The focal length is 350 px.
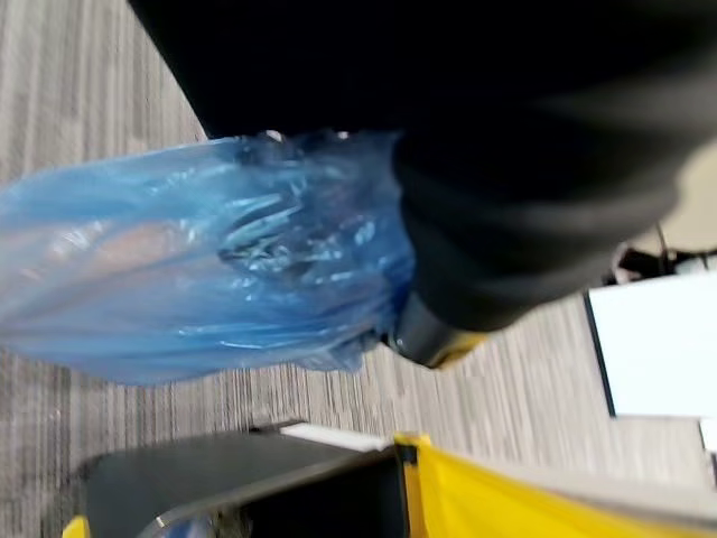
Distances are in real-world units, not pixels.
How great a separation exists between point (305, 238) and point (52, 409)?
2.012 feet

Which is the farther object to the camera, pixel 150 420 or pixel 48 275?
pixel 150 420

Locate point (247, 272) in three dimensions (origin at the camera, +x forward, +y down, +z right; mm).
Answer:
(96, -5, -33)

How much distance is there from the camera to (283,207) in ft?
0.31

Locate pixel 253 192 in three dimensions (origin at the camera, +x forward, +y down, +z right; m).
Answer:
(0.094, -0.026, -0.030)

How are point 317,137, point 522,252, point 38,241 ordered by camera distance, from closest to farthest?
point 522,252 < point 317,137 < point 38,241

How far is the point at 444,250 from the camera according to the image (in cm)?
7.3

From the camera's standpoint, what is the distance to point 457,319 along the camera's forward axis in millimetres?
90

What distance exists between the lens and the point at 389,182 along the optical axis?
8.8 cm

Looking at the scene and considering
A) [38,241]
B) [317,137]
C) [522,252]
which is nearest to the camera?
[522,252]

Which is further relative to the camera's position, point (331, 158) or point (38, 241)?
point (38, 241)

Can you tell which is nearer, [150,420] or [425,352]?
[425,352]

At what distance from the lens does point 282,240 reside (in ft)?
0.31

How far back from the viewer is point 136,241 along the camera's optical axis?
0.10 meters

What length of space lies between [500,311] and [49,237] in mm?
165

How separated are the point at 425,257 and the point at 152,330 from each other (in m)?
0.09

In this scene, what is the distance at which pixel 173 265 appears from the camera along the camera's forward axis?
0.338 feet

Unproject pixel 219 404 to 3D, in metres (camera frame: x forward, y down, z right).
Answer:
(0.652, 0.213, -0.273)

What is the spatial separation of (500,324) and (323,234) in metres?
0.05

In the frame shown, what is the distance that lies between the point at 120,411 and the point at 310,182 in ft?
2.04

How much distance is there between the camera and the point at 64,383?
1.665 feet

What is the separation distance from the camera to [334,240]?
0.310 feet
